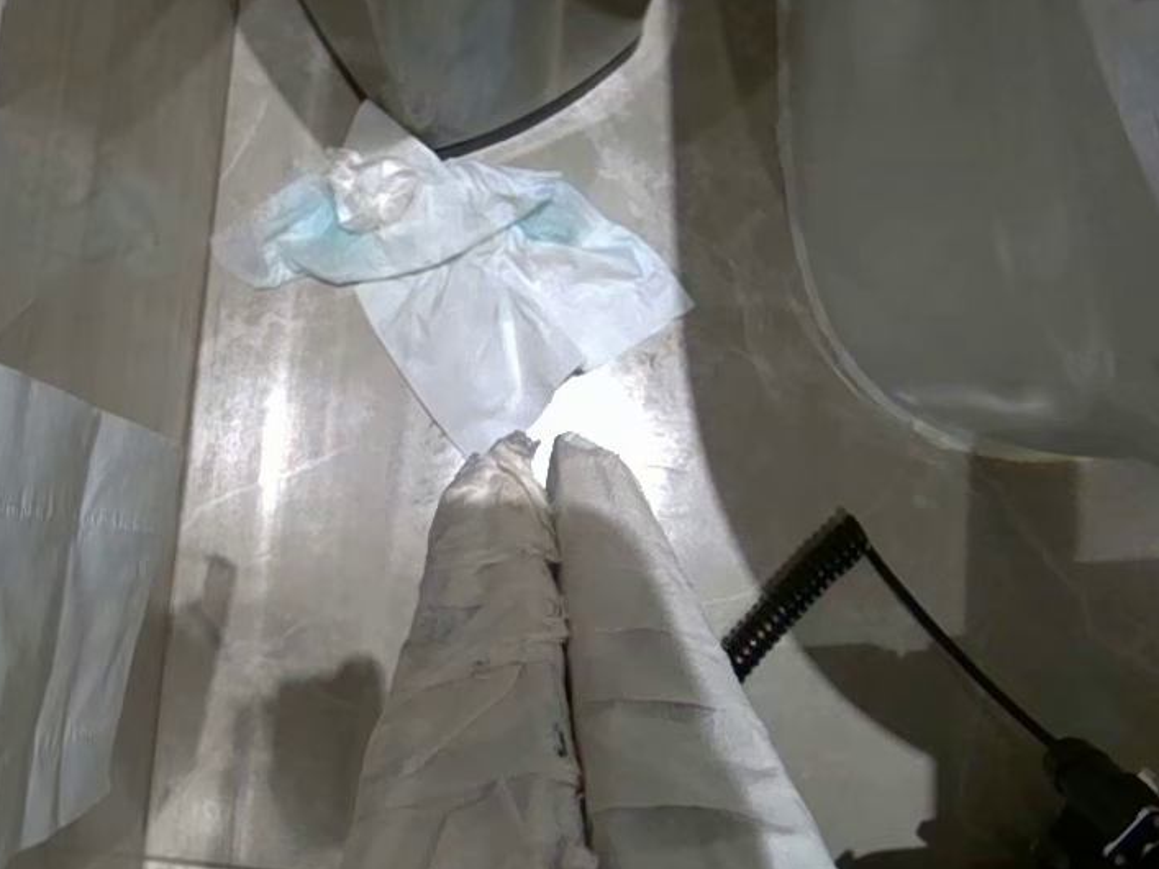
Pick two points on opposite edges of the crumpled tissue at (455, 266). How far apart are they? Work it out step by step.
Physical span ≈ 14.0 cm
Opposite edges: (388, 355), (531, 169)
Span in pixels = √((531 − 388)² + (355 − 169)²) = 235 px
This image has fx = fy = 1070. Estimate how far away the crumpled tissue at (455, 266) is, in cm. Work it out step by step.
Distance from the camera = focal length × physical span / span in pixels = 1070 × 14.0 / 235 = 63.7 cm
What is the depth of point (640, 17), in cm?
61.9
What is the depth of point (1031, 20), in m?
0.357
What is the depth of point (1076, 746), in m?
0.505
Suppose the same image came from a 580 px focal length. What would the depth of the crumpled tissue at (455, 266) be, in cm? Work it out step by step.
Distance from the camera = focal length × physical span / span in pixels = 580 × 14.0 / 235 = 34.6 cm
